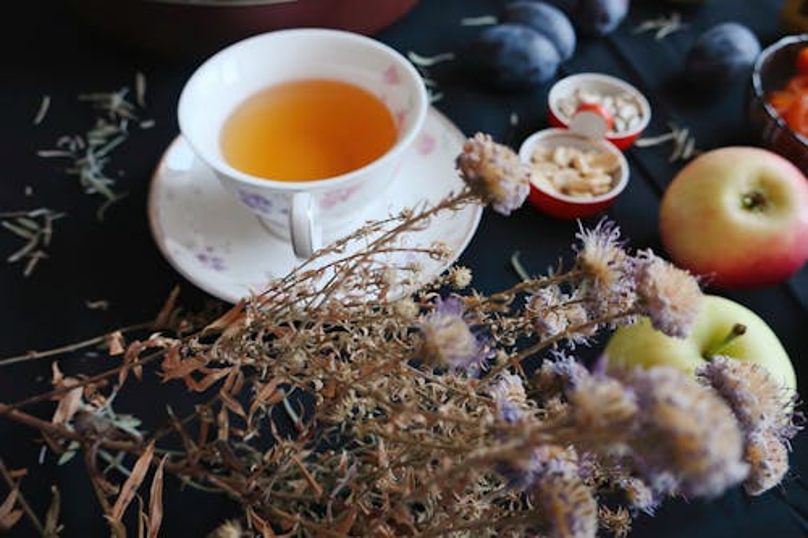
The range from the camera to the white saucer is 49.4 centimetres.
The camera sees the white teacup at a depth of 53.5 centimetres.
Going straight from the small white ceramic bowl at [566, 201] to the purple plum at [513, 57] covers 9.8 centimetres.
